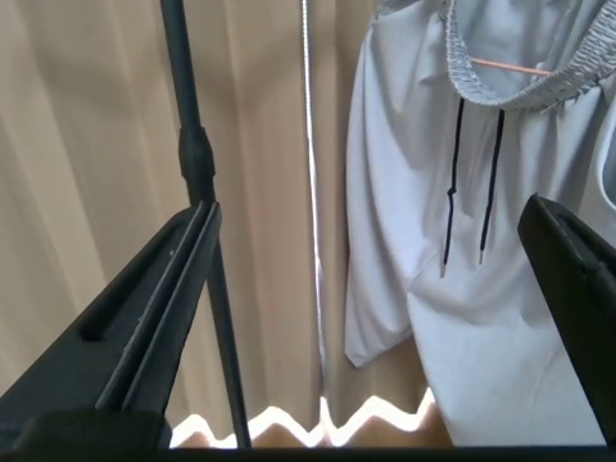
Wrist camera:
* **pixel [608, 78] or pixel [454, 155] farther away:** pixel [454, 155]
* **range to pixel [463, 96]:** 14.7 inches
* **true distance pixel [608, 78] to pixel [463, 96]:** 4.6 inches
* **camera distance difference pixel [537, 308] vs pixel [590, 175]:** 5.8 inches
